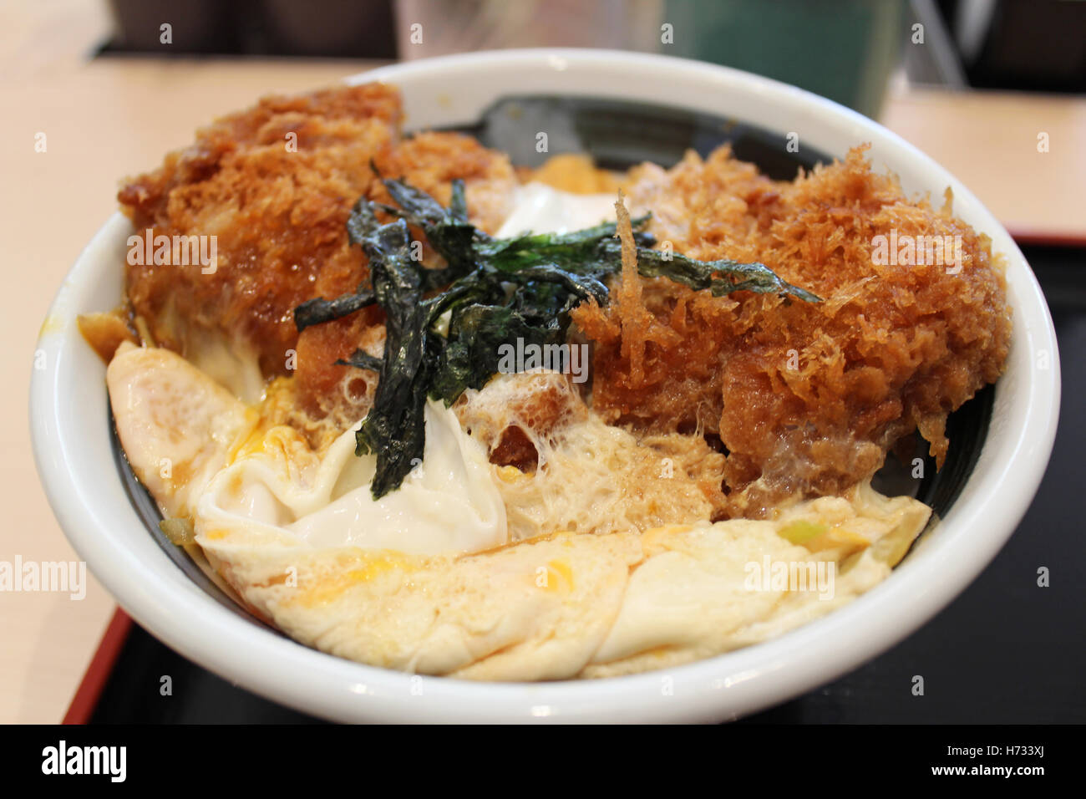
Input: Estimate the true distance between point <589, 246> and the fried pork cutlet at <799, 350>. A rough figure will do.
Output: I get 5 centimeters.
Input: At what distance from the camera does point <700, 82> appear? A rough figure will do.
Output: About 27 centimeters.
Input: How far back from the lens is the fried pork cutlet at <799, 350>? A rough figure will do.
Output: The depth is 19 centimeters.
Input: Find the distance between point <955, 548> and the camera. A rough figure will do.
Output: Around 17 centimeters.
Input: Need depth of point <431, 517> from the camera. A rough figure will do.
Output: The camera is 19 centimeters from point <431, 517>.
